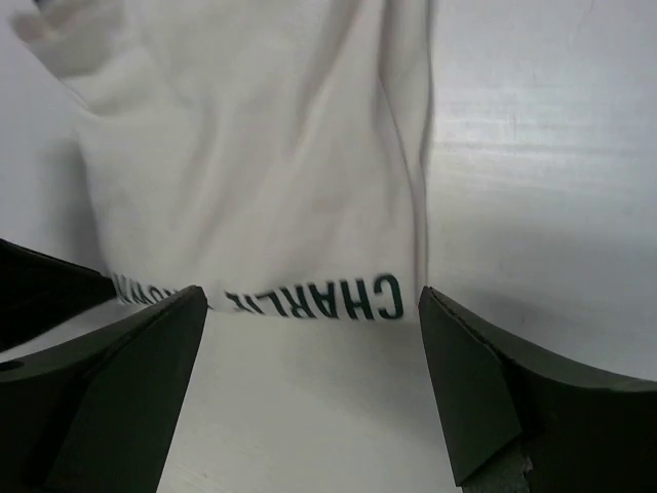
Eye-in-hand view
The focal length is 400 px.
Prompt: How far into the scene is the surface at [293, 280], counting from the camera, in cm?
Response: 23.4 centimeters

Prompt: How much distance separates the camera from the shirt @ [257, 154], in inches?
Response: 9.2 inches

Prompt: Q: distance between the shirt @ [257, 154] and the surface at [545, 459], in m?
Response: 0.207 meters

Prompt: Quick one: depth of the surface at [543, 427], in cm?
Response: 6.6 centimeters

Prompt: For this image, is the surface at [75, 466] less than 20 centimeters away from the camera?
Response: yes

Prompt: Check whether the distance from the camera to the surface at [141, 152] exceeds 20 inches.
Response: no

